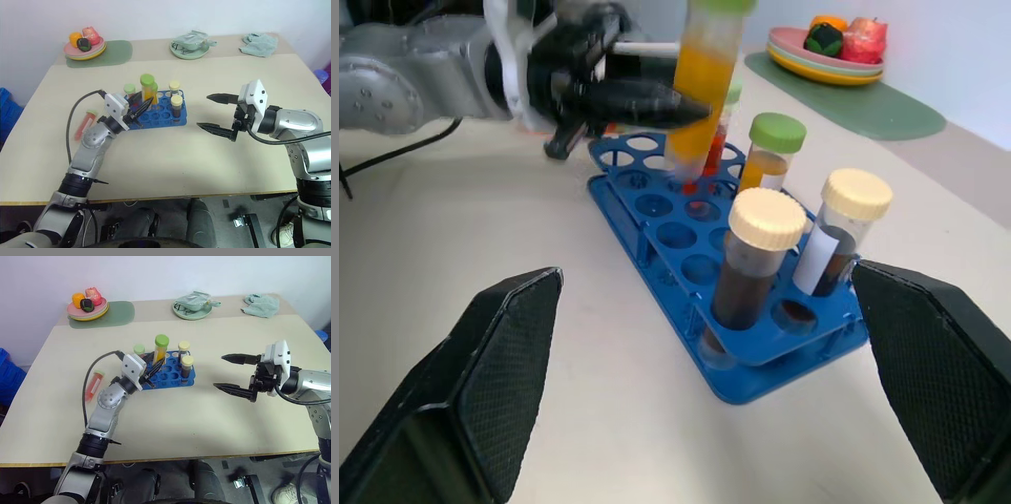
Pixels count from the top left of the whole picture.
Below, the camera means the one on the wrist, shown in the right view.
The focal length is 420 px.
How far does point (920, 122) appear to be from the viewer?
0.611 metres

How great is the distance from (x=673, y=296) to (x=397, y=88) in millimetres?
224

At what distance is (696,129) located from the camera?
0.833ft

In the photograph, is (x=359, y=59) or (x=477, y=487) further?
(x=359, y=59)

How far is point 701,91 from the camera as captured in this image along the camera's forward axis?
0.762ft

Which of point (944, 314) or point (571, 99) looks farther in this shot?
point (571, 99)

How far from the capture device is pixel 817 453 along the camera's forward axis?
22.5 cm

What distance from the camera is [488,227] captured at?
324 millimetres

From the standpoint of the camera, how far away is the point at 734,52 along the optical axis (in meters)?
0.222

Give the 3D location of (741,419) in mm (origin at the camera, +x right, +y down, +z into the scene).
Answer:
(40, 95, 235)

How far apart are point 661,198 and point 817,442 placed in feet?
0.620

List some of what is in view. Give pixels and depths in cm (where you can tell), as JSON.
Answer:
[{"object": "green-capped red tube", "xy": [724, 120]}, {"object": "green-capped amber tube", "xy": [769, 152], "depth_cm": 26.0}]

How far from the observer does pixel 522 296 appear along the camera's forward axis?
3.04 inches

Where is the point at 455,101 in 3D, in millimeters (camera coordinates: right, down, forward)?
(-141, -99, 271)

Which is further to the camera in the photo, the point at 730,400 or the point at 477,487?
the point at 730,400

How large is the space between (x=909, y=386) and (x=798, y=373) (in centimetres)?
19.4

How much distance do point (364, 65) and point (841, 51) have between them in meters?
0.677

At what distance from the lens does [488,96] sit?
26.7 cm
